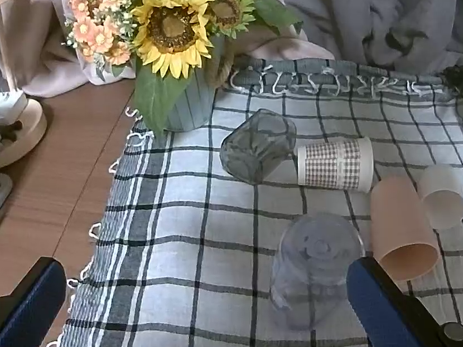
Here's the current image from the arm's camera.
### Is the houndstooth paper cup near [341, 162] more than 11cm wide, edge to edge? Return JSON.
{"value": false}

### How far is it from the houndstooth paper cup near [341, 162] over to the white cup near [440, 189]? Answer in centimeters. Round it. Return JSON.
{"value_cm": 13}

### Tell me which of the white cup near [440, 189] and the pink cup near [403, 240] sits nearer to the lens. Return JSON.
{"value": "pink cup"}

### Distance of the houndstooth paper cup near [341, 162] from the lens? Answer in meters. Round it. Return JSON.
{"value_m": 0.39}

